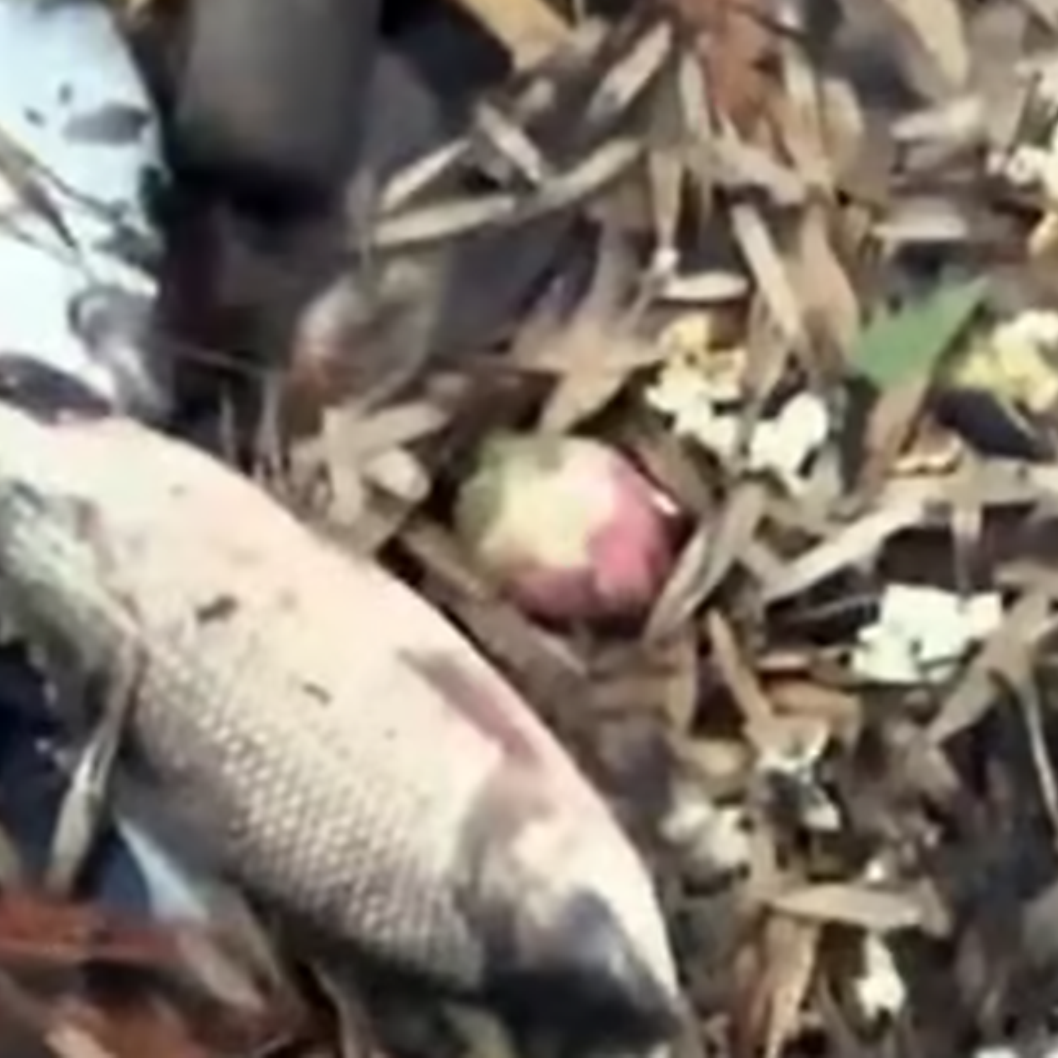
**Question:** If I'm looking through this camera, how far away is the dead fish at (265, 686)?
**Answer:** 180cm

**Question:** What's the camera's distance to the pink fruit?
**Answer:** 181cm

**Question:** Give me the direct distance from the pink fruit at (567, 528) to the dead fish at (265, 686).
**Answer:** 8cm

